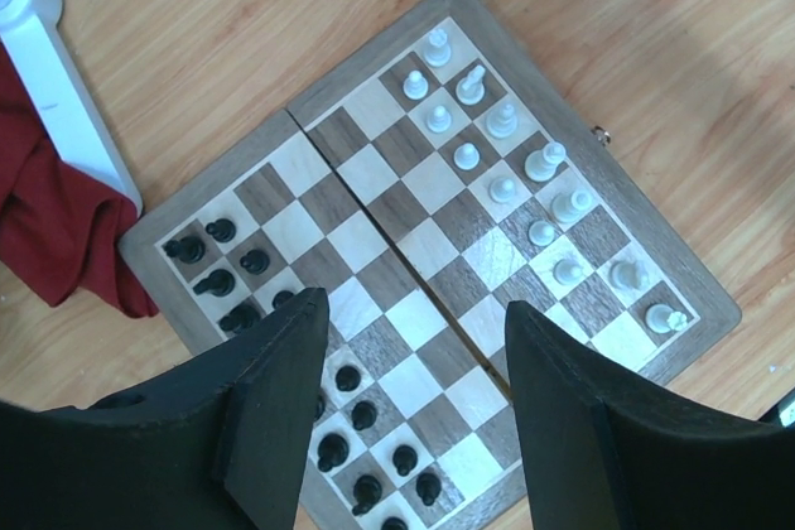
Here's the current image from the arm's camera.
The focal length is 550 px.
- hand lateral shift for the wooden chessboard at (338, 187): left: 5 cm
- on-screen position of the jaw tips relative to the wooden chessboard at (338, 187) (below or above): below
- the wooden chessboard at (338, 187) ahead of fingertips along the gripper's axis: 17 cm
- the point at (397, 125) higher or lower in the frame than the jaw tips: higher
